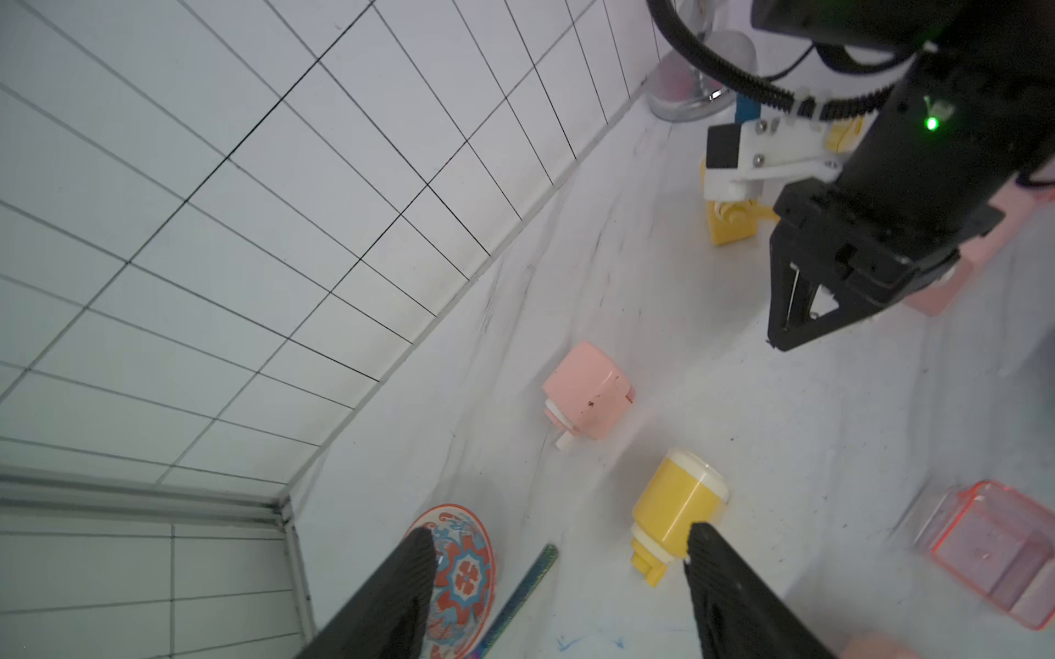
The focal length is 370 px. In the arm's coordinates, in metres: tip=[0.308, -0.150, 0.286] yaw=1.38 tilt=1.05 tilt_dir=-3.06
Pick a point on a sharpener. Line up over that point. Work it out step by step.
Sharpener: at (677, 510)
Spot straight below the gripper: (662, 550)
Error right in the image ≈ 0.014 m
Error up in the image ≈ 0.021 m
Image right, in the arm's axes = (cos(yaw), sin(yaw)) = (cos(1.38), sin(1.38)) = (0.190, 0.982)
Image up, in the arm's axes = (-sin(yaw), cos(yaw)) = (-0.982, 0.190)
Move = error right * image right + error up * image up = 0.014 * (0.190, 0.982) + 0.021 * (-0.982, 0.190) = (-0.018, 0.018) m
Target = tip + move = (0.308, -0.150) + (-0.018, 0.018) = (0.290, -0.132) m
Length of the move = sqrt((-0.018)^2 + 0.018^2) = 0.025 m
Lined up before moving (within 0.02 m)? 0.025 >= 0.02, so no
